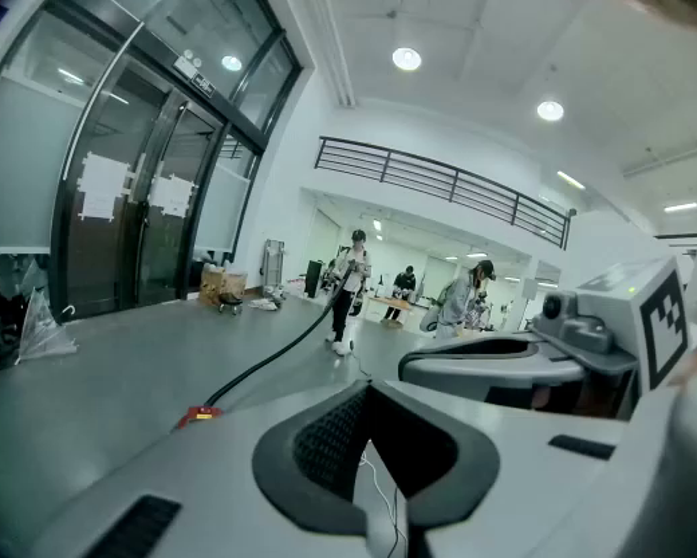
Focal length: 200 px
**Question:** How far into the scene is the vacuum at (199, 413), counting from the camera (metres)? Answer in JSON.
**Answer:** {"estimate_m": 0.68}

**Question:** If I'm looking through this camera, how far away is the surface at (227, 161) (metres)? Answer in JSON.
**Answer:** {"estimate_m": 2.71}

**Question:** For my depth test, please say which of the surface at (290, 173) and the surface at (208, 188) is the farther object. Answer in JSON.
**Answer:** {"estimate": "surface at (290, 173)"}

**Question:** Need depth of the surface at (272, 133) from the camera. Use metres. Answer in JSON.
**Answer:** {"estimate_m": 3.22}

